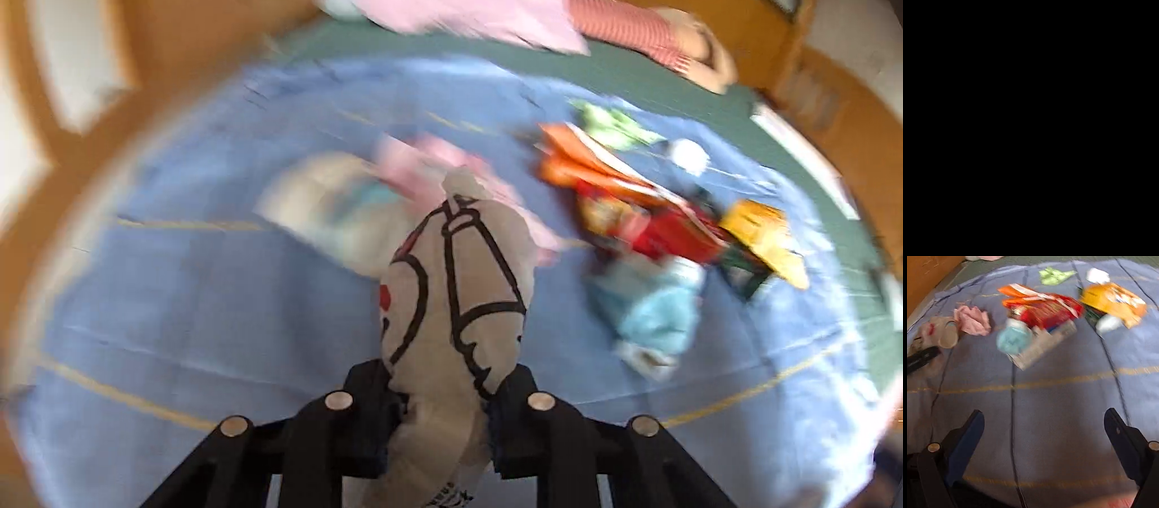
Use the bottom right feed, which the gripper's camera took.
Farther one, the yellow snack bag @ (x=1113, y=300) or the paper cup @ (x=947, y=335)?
the paper cup
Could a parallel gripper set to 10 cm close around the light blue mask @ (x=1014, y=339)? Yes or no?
yes
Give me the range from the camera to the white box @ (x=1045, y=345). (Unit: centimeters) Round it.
approximately 31 cm
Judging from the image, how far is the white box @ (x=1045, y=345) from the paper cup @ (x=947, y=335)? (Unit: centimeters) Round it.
approximately 24 cm
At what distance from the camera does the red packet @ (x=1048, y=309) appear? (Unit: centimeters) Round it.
approximately 33 cm
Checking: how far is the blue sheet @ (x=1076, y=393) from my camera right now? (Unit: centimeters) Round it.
approximately 26 cm
